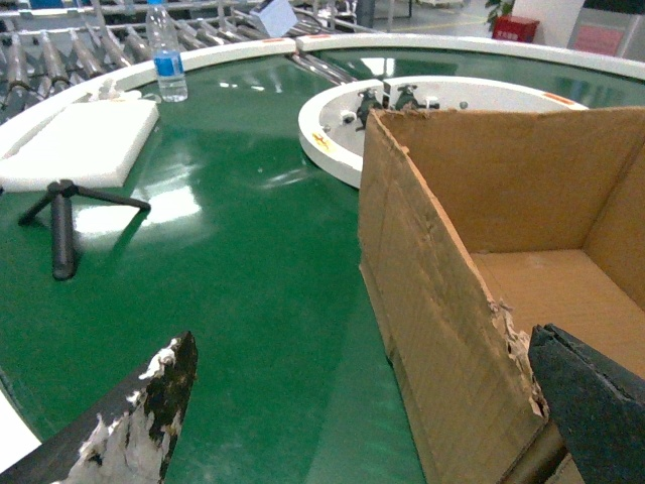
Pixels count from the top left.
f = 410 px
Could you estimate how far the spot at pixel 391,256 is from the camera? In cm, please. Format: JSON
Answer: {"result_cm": 34.4}
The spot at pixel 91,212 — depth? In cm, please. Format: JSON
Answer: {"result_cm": 60.2}
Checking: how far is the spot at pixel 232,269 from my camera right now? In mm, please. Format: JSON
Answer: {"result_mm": 511}
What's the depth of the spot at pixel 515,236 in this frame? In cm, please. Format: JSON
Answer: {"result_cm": 50.7}
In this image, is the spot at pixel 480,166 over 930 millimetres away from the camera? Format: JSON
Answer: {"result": false}
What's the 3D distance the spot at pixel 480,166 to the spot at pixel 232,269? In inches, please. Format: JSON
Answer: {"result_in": 12.5}
